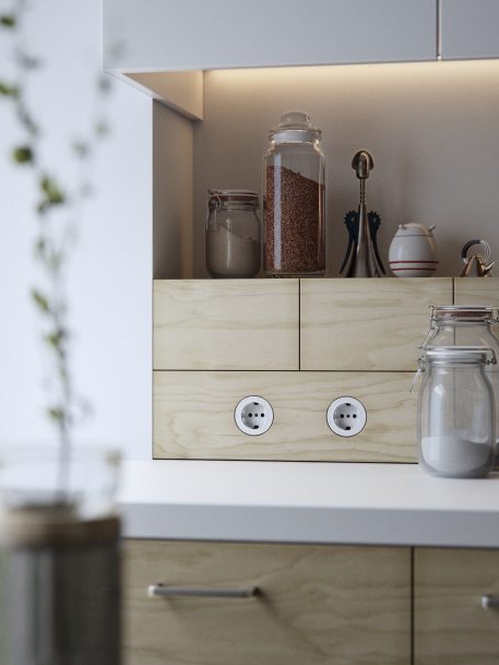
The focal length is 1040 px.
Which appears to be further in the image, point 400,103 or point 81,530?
point 400,103

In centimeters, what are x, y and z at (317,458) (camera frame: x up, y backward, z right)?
(-23, -194, 13)

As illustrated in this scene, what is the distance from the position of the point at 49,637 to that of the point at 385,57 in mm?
1319

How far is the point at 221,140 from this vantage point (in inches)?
85.2

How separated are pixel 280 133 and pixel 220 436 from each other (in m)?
0.59

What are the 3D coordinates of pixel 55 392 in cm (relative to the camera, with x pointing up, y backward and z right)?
(-12, -207, -39)

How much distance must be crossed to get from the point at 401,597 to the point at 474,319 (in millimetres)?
577

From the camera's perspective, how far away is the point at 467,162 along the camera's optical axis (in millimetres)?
2066

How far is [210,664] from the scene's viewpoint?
148cm

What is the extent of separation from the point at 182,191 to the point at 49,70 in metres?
0.35

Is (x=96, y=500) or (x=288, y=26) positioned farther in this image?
(x=288, y=26)

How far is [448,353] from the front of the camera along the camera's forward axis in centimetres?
174

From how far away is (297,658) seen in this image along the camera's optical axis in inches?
57.5

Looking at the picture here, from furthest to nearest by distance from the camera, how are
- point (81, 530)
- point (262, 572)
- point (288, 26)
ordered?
point (288, 26), point (262, 572), point (81, 530)

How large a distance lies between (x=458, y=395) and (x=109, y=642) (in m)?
1.14

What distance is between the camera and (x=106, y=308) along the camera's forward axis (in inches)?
78.4

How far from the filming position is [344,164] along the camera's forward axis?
2.11 m

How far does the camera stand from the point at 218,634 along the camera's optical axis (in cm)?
147

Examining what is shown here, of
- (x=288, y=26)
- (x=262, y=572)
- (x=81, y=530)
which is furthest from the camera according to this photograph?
(x=288, y=26)

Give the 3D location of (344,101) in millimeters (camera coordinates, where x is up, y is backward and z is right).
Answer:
(470, -2110, 193)

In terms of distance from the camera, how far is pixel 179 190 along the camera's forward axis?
2101 mm

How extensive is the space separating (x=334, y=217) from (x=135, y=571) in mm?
904
